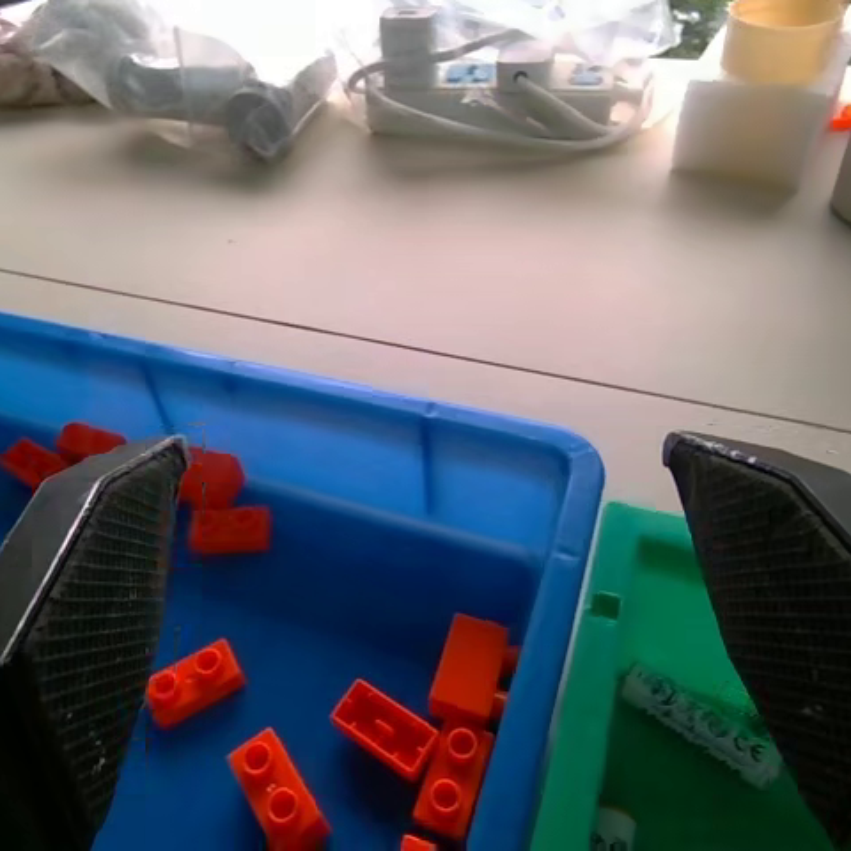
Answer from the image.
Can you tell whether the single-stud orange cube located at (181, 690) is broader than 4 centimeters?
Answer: no
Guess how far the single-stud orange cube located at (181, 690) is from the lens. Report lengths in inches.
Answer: roughly 8.8 inches
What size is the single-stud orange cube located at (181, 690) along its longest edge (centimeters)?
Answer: roughly 3.0 centimeters
